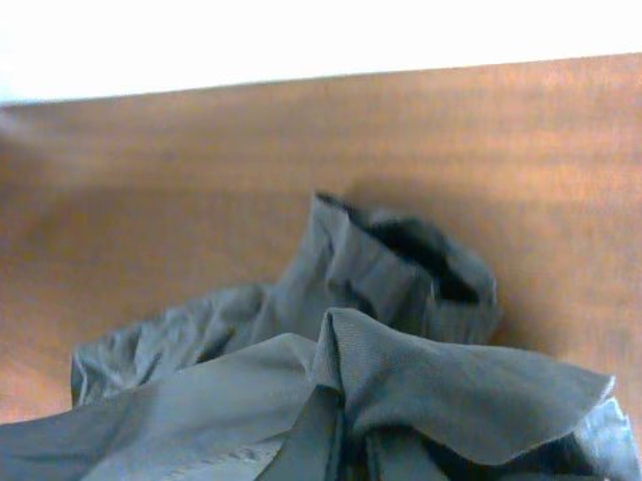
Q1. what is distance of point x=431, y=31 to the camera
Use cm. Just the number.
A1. 41

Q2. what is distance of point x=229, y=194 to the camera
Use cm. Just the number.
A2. 53

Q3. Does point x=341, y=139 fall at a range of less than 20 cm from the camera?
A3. No

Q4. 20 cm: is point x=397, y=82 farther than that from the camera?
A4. Yes

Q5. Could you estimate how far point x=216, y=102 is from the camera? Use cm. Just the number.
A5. 59

